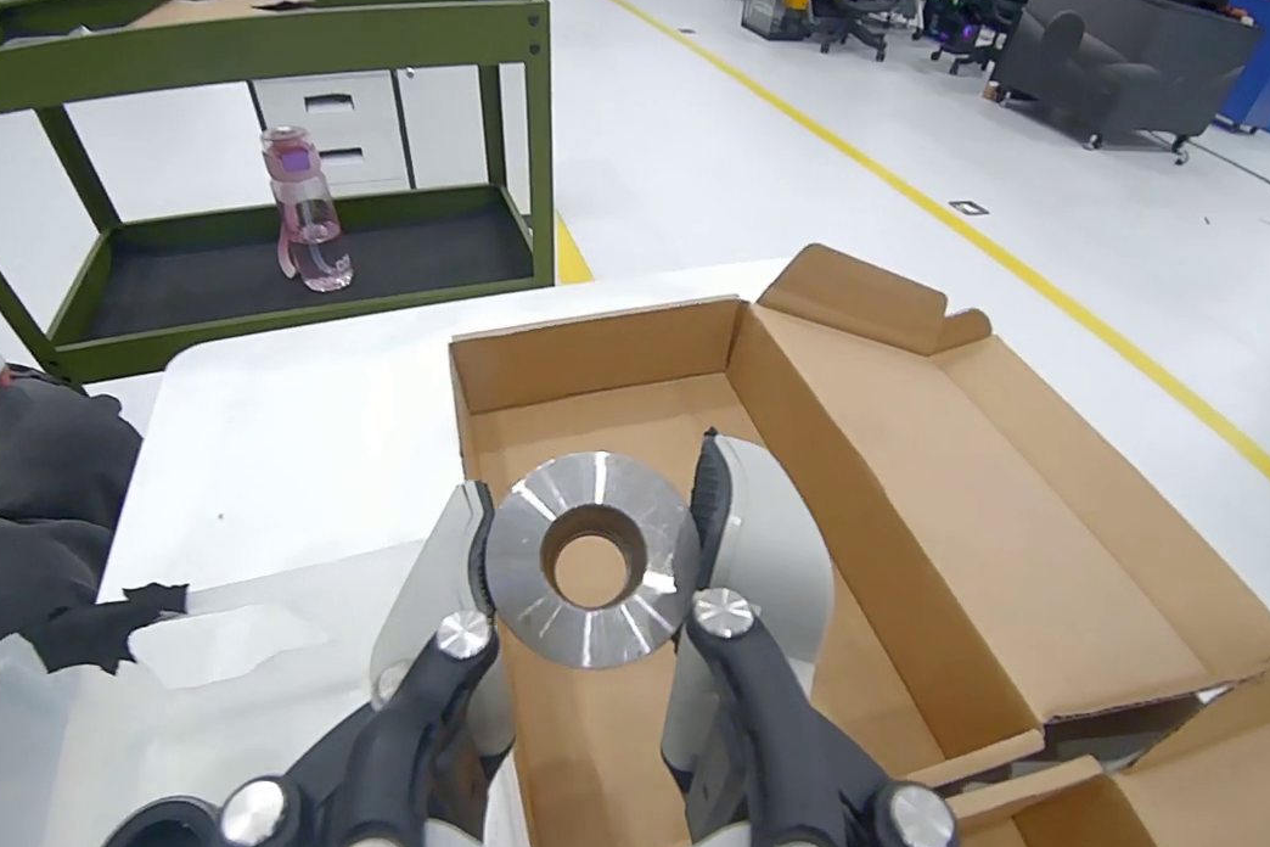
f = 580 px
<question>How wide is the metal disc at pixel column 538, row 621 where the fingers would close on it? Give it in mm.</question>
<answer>I'd say 38 millimeters.</answer>
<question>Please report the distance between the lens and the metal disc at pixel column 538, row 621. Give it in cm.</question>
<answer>Approximately 10.6 centimeters.</answer>
